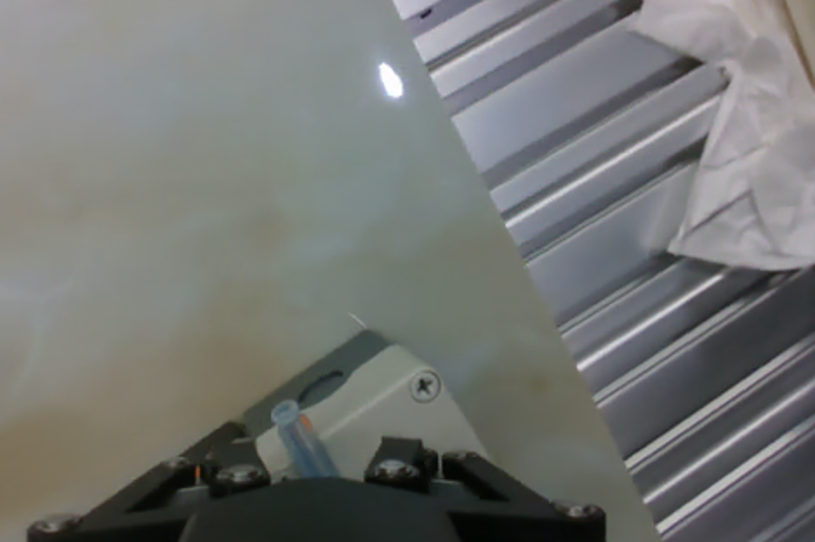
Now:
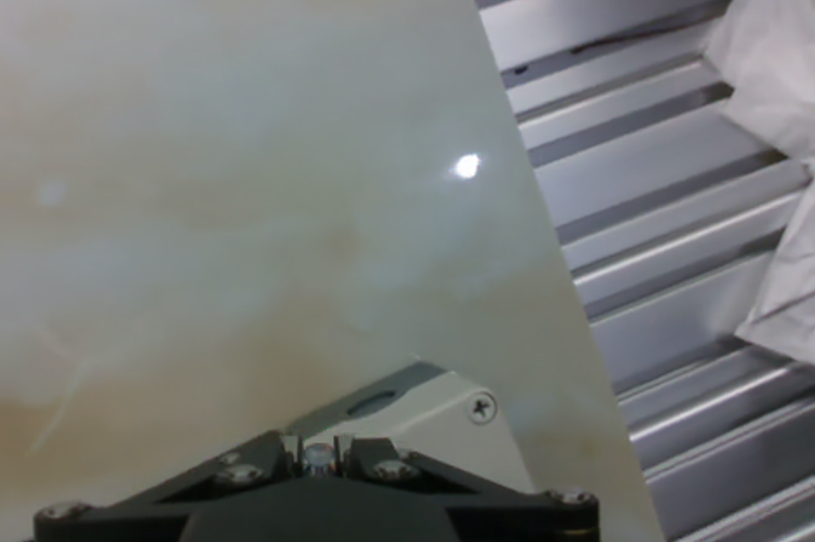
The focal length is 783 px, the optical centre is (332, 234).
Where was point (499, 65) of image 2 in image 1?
[401, 13]
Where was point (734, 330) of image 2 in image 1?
[667, 246]
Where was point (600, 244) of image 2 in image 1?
[527, 181]
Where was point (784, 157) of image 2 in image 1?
[699, 63]
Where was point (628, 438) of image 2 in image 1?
[575, 368]
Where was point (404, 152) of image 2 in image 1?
[315, 120]
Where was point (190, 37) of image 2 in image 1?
[67, 33]
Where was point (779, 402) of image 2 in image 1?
[717, 307]
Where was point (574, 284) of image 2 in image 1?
[506, 226]
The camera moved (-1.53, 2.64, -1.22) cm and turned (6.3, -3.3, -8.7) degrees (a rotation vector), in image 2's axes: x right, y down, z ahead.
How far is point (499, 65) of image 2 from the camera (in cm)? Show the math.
Match in image 1: (401, 13)
Lens distortion: small
Corrected for the turn = (401, 13) rotated by (-6.3, 3.3, 8.7) degrees = (470, 118)
Parallax in y = 118 − 65 = 53 px
Pixels from centre = 118 − 234 = -116 px
Depth = (focal length × move down − pixels from centre × move ahead) / parallax = (783 × 2.64 − (-116) × (-1.22)) / 53 = (2067.12 − 141.52) / 53 = 1925.6 / 53 = 36.3 cm
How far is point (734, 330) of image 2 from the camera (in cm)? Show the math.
Match in image 1: (667, 246)
Lens distortion: small
Corrected for the turn = (667, 246) rotated by (-6.3, 3.3, 8.7) degrees = (713, 390)
Parallax in y = 390 − 330 = 60 px
Pixels from centre = 390 − 234 = 156 px
Depth = (focal length × move down − pixels from centre × move ahead) / parallax = (783 × 2.64 − 156 × (-1.22)) / 60 = (2067.12 − (-190.32)) / 60 = 2257.44 / 60 = 37.6 cm
